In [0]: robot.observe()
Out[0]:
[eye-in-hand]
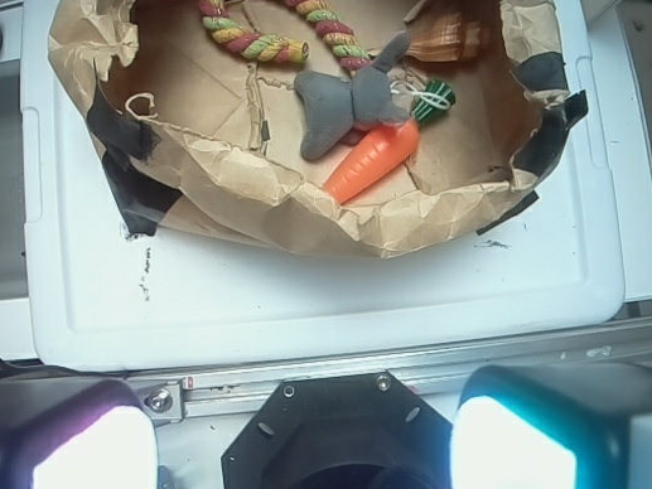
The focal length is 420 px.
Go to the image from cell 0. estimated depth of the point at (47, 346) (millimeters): 265
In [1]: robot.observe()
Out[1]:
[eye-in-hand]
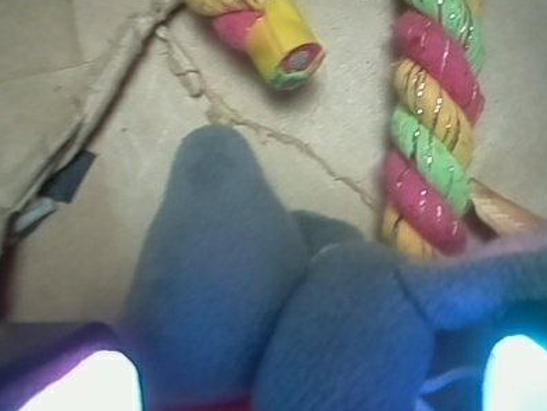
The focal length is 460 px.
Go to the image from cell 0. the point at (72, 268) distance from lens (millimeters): 271
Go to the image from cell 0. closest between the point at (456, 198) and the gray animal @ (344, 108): point at (456, 198)
